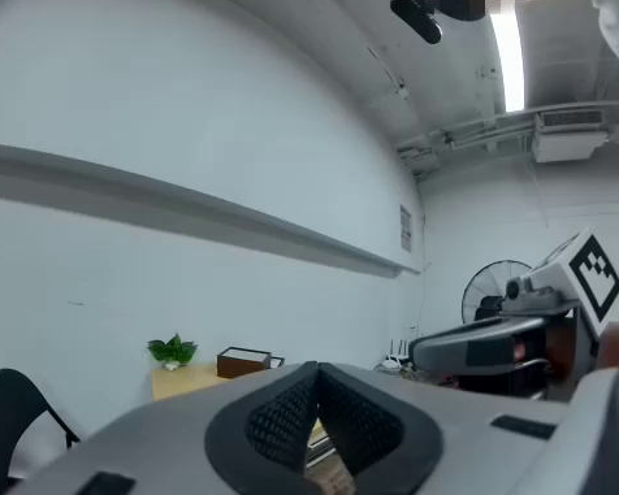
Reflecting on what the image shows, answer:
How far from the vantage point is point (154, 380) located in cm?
55.2

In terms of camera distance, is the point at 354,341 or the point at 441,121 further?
the point at 441,121

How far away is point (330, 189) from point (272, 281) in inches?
30.13

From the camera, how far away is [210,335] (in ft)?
2.800

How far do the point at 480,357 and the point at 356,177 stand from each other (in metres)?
1.750

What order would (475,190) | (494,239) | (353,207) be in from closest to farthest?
(353,207), (494,239), (475,190)

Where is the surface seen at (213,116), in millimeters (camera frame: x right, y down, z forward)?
(-465, -646, 829)

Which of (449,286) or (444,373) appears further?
(449,286)

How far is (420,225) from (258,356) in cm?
299.6

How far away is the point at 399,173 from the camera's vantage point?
2.522 m

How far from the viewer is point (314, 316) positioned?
134.8 cm

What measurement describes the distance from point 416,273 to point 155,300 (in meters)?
3.005

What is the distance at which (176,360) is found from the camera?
27.09 inches

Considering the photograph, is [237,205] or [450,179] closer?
[237,205]

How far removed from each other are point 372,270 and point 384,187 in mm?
929

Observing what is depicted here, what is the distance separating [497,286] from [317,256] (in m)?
1.643

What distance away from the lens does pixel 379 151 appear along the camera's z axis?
83.05 inches

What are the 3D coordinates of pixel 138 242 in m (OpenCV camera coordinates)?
(-0.729, -0.037, 0.697)

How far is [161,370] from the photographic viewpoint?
0.633 meters

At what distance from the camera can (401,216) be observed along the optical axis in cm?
233.1

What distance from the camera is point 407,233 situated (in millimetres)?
2443

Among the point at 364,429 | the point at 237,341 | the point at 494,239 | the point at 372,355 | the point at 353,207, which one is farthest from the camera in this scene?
the point at 494,239

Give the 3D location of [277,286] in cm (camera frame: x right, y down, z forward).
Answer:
(-19.5, 23.6, 117.1)
